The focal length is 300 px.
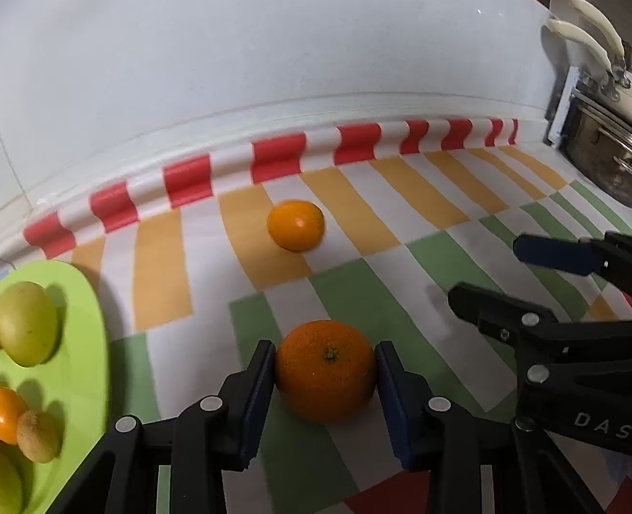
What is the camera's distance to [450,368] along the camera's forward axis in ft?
0.427

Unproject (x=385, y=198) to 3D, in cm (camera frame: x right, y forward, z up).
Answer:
(5.5, 22.9, 4.7)

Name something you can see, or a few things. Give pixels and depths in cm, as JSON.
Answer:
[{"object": "green plate", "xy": [87, 312], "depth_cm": 12.9}, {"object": "bench", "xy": [464, 234], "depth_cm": 20.1}]

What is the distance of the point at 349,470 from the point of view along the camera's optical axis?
9.9 centimetres

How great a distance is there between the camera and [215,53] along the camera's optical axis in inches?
6.85

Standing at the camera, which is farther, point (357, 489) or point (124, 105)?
point (124, 105)

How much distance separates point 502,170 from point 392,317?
0.841ft

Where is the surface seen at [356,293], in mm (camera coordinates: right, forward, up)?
(23, 164, -20)

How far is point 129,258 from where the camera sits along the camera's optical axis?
18.2cm

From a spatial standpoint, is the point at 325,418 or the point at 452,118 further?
the point at 452,118

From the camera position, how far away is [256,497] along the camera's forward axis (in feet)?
0.294

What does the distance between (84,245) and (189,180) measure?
0.357 feet

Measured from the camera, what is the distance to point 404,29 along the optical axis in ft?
0.687

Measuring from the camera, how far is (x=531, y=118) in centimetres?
34.8

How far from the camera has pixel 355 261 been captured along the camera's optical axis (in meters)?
0.181

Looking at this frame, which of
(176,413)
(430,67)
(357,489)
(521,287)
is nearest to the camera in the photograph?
(357,489)

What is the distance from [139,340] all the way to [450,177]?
0.286 m

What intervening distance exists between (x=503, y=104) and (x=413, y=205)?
278 millimetres
